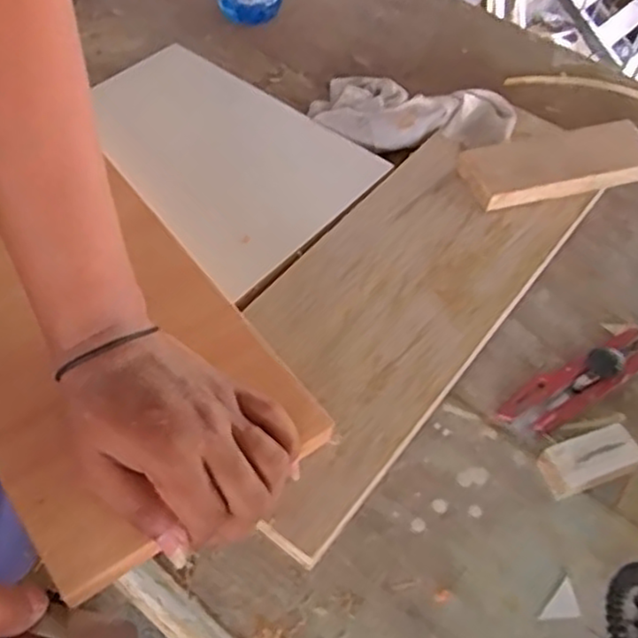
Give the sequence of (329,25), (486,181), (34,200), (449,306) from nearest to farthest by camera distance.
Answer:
(34,200)
(449,306)
(486,181)
(329,25)

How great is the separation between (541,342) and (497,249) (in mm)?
73

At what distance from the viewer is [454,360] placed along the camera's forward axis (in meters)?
0.448

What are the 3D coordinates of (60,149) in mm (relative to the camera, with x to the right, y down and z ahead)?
(-119, -78, 316)

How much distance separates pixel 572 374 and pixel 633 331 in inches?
2.66

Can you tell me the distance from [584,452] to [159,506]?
25.1 cm

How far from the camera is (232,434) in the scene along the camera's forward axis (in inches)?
13.67

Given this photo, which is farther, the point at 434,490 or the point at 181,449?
the point at 434,490

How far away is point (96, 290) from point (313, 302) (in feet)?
0.548

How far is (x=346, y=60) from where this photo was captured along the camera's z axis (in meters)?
0.665

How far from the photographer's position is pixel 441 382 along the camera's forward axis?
437 millimetres

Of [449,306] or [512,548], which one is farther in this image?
[449,306]

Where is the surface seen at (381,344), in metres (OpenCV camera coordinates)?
(0.039, 0.016, 0.452)

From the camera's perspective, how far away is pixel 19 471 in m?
0.353

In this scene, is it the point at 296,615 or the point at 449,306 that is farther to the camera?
the point at 449,306

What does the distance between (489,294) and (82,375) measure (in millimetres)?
279

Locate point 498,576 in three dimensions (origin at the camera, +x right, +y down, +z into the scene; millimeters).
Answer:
(96, 139, 391)

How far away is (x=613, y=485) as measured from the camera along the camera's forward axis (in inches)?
17.17

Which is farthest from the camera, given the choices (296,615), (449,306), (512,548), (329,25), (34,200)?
(329,25)

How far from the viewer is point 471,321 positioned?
1.552 ft

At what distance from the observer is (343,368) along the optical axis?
0.443 metres

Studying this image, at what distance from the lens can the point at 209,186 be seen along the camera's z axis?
0.536 meters

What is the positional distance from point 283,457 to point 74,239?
5.86 inches
